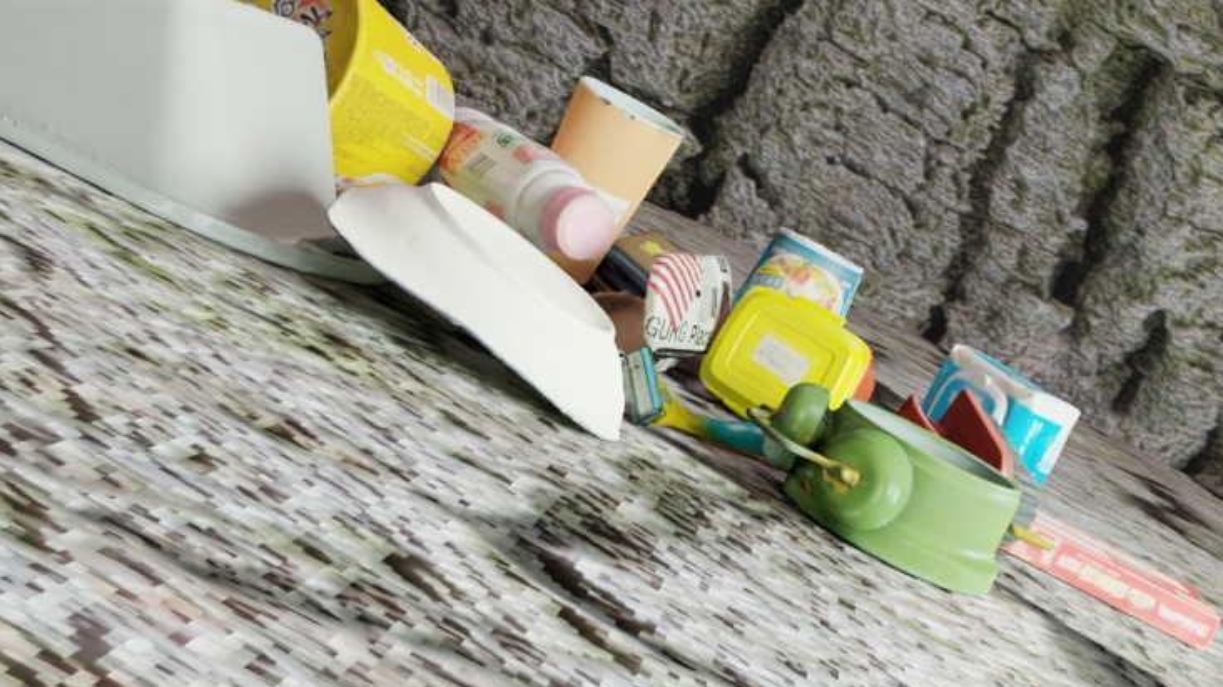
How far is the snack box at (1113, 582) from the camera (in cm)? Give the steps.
Endpoints: (1009, 542), (1209, 643)
Actual size ~ 14.1 cm
Size in pixels = sqrt((1209 - 1009)**2 + (643 - 542)**2) = 224 px
Focal length ~ 1530 px
Depth = focal length * actual size / size in pixels = 1530 * 14.1 / 224 = 96.3 cm
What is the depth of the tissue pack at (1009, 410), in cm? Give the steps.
Endpoints: (935, 375), (1062, 450)
Actual size ~ 11.3 cm
Size in pixels = sqrt((1062 - 935)**2 + (450 - 375)**2) = 147 px
Depth = focal length * actual size / size in pixels = 1530 * 11.3 / 147 = 117.6 cm
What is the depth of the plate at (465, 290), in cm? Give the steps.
Endpoints: (342, 193), (624, 410)
Actual size ~ 16.7 cm
Size in pixels = sqrt((624 - 342)**2 + (410 - 193)**2) = 356 px
Depth = focal length * actual size / size in pixels = 1530 * 16.7 / 356 = 71.8 cm
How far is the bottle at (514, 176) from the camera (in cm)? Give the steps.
Endpoints: (450, 132), (613, 241)
Actual size ~ 12.2 cm
Size in pixels = sqrt((613 - 450)**2 + (241 - 132)**2) = 196 px
Depth = focal length * actual size / size in pixels = 1530 * 12.2 / 196 = 95.2 cm
